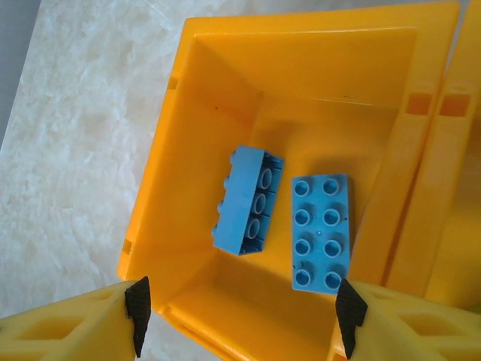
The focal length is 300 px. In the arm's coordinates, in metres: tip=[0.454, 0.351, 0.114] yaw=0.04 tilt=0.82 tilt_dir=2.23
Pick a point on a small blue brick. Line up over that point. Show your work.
Small blue brick: pixel (251, 186)
Spot straight below the gripper: (318, 272)
Offset right in the picture ≈ -0.033 m
Offset up in the picture ≈ 0.048 m
Picture right, in the arm's axes = (cos(yaw), sin(yaw)) = (cos(0.04), sin(0.04)) = (0.999, 0.040)
Picture up, in the arm's axes = (-sin(yaw), cos(yaw)) = (-0.040, 0.999)
Move = offset right × picture right + offset up × picture up = -0.033 × (0.999, 0.040) + 0.048 × (-0.040, 0.999) = (-0.035, 0.047) m
Goal = tip + move = (0.454, 0.351) + (-0.035, 0.047) = (0.419, 0.398) m
Distance to move = √((-0.035)² + 0.047²) = 0.059 m
Lined up to begin with (within 0.02 m)? 0.059 ≥ 0.02, so no
